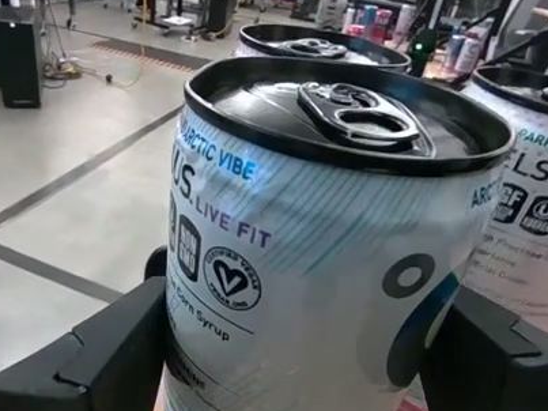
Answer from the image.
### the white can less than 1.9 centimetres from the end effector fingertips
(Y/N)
N

